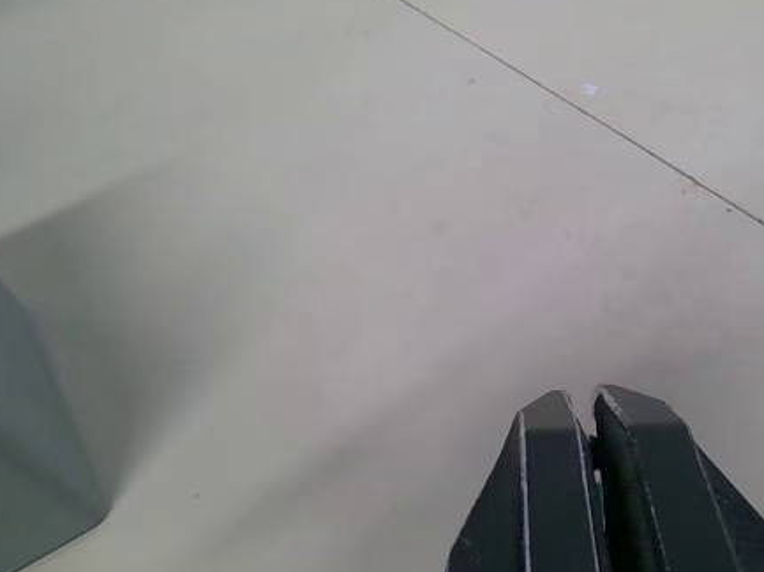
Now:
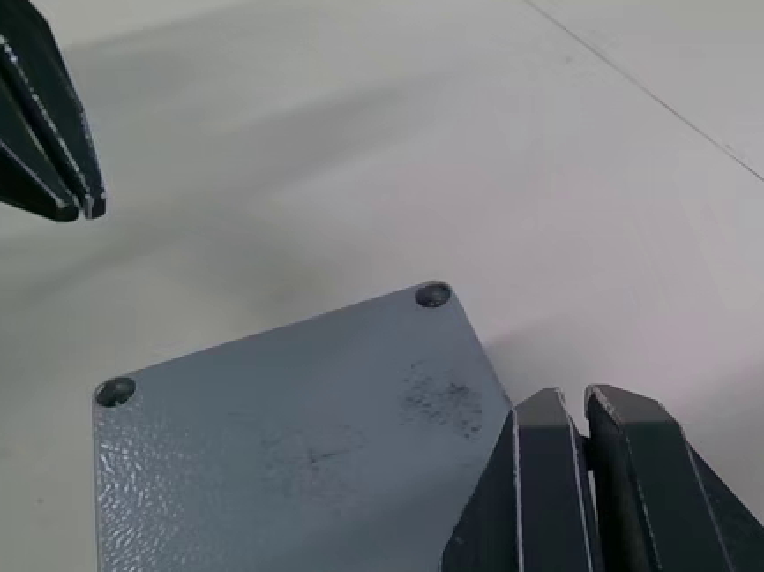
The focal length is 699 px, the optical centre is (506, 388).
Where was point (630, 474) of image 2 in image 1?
on the gripper
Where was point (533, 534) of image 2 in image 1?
on the gripper
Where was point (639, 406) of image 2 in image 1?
on the gripper
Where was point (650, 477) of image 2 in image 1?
on the gripper
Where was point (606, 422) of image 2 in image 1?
on the gripper
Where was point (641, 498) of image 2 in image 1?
on the gripper
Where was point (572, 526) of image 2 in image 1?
on the gripper
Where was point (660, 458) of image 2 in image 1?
on the gripper
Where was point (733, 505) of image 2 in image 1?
on the gripper
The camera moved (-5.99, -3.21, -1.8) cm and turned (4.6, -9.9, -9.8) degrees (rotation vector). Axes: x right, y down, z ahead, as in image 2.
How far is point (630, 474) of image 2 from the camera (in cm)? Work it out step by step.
Match in image 1: it moves with the camera, so can't triangulate
Depth by eye ≈ 7.1 cm
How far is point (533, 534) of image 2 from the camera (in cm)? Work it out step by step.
Match in image 1: it moves with the camera, so can't triangulate
Depth by eye ≈ 6.5 cm
